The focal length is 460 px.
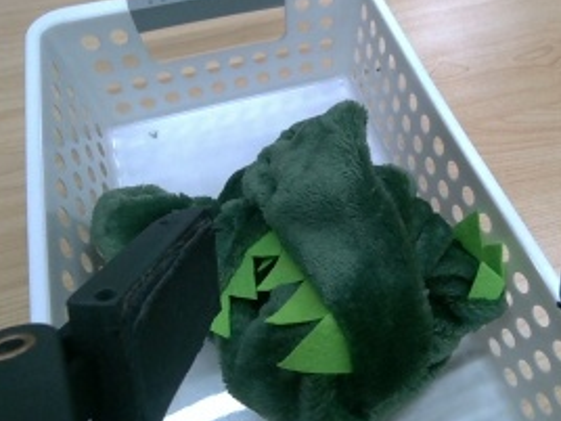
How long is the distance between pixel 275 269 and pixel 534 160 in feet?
0.654

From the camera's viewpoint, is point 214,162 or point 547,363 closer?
point 547,363

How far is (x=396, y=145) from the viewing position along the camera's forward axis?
0.243 metres

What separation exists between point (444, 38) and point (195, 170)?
20.4 cm

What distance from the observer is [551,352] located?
0.156 meters

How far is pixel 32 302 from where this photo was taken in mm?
158

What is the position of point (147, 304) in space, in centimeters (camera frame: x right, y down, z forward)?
(-1.9, 1.4, 7.1)

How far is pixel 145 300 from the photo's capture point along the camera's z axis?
0.233 ft

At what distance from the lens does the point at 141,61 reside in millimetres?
257

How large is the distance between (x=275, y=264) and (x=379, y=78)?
0.141m

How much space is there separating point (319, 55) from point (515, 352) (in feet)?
0.656

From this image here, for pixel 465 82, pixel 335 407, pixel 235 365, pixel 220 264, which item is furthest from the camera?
pixel 465 82

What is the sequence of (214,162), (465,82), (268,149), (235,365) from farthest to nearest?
(465,82) → (214,162) → (268,149) → (235,365)

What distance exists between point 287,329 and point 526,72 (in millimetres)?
273

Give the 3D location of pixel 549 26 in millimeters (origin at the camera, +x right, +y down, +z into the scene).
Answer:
(206, -142, 321)

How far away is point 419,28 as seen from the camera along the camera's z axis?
1.070 ft

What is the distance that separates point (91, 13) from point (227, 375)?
0.185m

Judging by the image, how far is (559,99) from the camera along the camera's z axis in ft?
0.935

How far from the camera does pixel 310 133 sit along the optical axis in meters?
0.162

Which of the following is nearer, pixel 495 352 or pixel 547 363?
pixel 547 363

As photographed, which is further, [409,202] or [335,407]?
[409,202]

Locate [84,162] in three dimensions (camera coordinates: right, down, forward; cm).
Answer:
(-9.3, -2.3, 23.4)

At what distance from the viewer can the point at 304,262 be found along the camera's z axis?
0.135m
